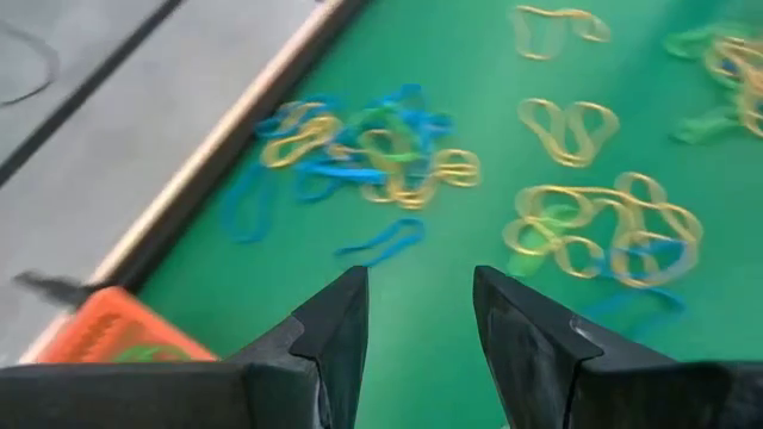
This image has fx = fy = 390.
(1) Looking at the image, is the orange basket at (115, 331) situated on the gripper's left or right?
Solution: left
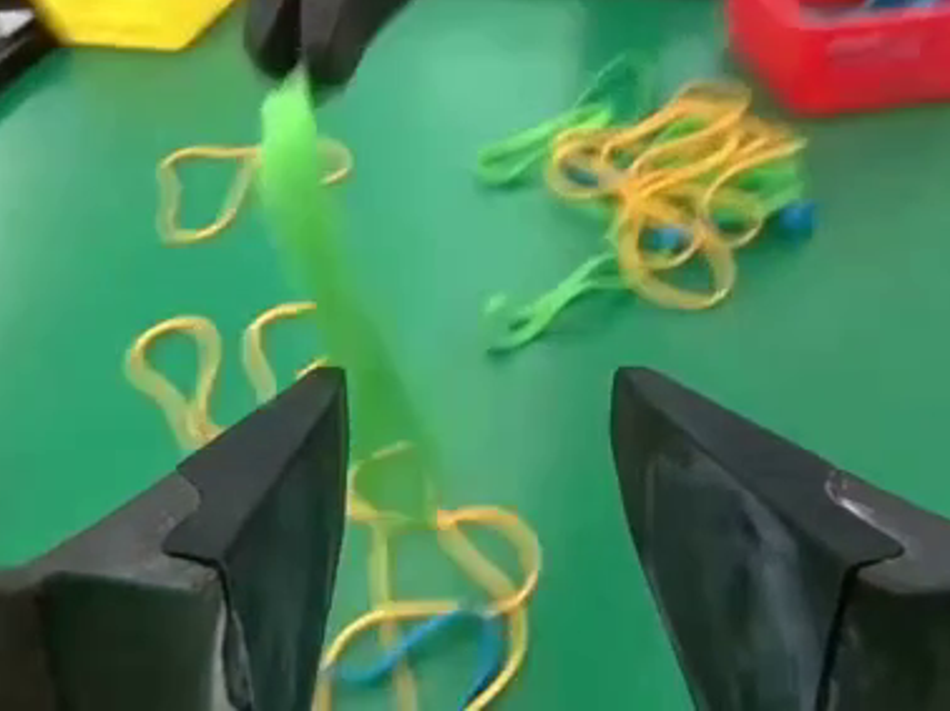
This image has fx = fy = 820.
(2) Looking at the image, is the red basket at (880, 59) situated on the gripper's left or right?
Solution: right
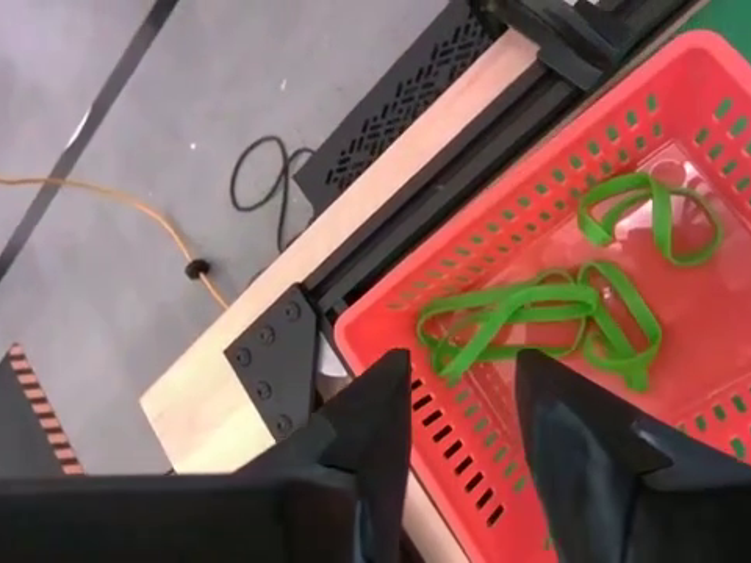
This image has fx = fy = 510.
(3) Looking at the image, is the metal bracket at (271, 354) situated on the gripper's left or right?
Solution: left
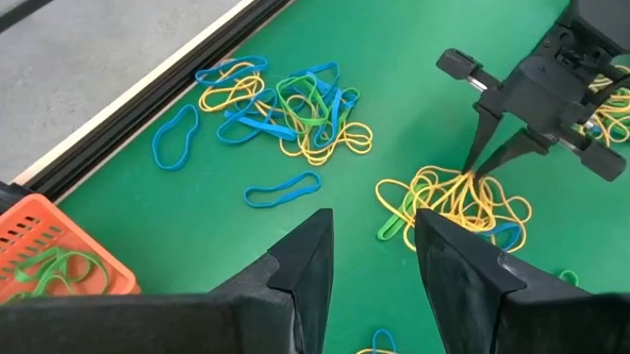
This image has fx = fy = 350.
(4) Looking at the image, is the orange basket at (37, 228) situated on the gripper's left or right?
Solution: left
